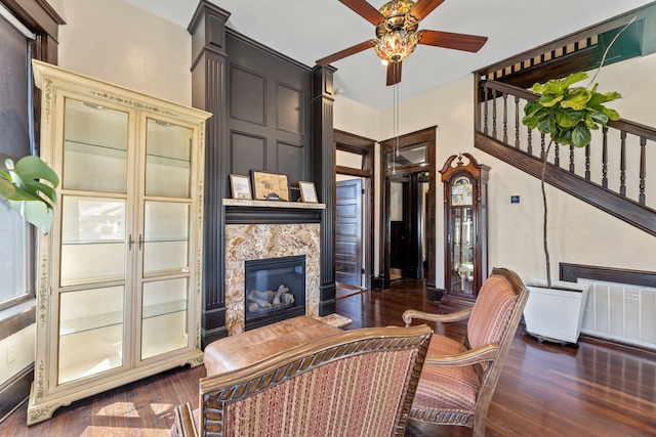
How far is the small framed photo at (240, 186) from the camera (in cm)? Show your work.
Opposite edges: (240, 175), (240, 199)
Actual size ≈ 27.0 cm
Size in pixels = 199 − 175 = 24 px
Focal length ≈ 280 px
Distance from the camera = focal length × actual size ÷ size in pixels = 280 × 27.0 ÷ 24 = 315.0 cm
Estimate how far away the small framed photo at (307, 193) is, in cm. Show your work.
Opposite edges: (308, 181), (308, 203)
Actual size ≈ 27.6 cm
Size in pixels = 203 − 181 = 22 px
Distance from the camera = focal length × actual size ÷ size in pixels = 280 × 27.6 ÷ 22 = 351.3 cm
